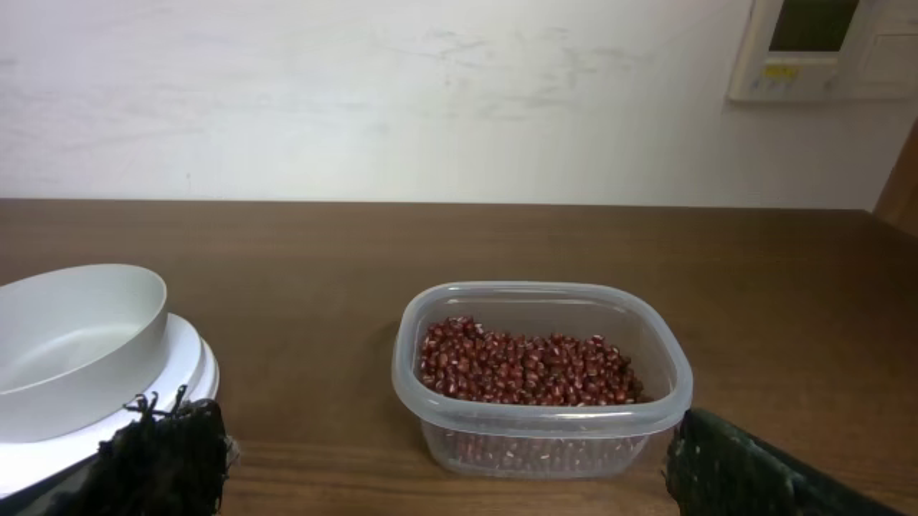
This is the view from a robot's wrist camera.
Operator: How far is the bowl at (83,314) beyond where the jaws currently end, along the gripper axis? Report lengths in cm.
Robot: ~19.2 centimetres.
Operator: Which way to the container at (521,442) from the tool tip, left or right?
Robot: Right.
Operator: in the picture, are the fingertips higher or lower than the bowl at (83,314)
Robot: Lower.
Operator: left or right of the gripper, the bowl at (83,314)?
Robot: Left.
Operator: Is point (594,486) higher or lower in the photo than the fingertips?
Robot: Lower.
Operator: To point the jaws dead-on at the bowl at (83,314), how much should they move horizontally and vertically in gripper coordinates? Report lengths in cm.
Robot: Left: 25.0 centimetres; down: 9.2 centimetres.
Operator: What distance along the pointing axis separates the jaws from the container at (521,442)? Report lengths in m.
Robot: ~0.107 metres.
